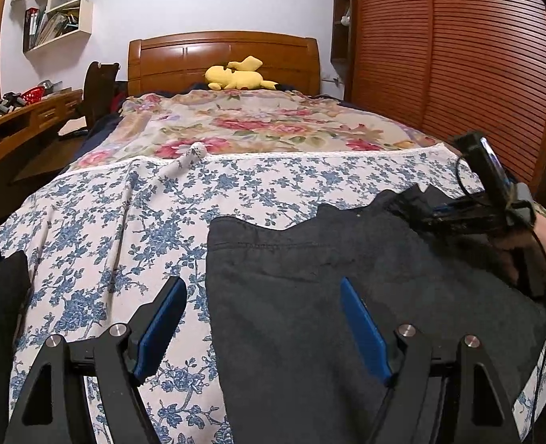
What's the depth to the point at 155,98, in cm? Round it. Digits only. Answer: 117
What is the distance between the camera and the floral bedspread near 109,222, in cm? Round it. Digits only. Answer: 32
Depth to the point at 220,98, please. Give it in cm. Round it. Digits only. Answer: 123
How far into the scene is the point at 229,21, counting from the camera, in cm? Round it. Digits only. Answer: 132
